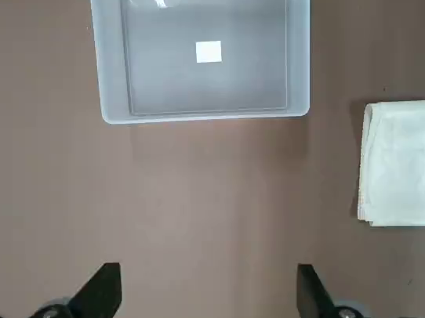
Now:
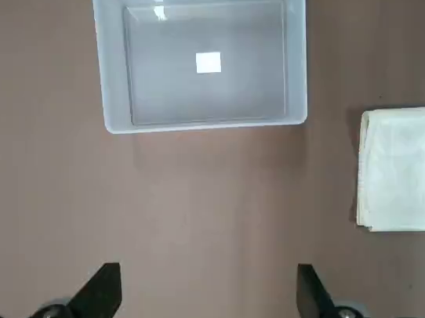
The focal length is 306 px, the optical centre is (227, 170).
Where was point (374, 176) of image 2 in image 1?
[376, 170]
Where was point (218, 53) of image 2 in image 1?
[218, 42]
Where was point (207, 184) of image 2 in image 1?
[206, 176]
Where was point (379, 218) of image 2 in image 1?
[380, 212]
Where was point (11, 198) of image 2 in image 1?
[6, 189]
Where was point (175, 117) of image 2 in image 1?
[174, 107]
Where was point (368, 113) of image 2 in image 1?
[371, 106]
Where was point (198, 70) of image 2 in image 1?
[198, 60]
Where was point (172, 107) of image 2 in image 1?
[171, 98]
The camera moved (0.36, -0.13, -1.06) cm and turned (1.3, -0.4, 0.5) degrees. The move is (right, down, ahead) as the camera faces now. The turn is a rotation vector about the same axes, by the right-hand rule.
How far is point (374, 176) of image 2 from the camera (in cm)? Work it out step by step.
In image 1: (376, 170)
Lens distortion: small
With the camera's turn undone = (376, 170) rotated by (-1.3, 0.4, -0.5) degrees = (379, 176)
Parallax in x = 379 - 374 = 5 px, too small to triangulate
Depth by eye ≈ 58.2 cm
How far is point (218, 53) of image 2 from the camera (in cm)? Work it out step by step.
In image 1: (218, 42)
Lens distortion: small
With the camera's turn undone = (218, 42) rotated by (-1.3, 0.4, -0.5) degrees = (219, 50)
Parallax in y = 50 - 53 = -3 px, too small to triangulate
Depth by eye ≈ 56.7 cm
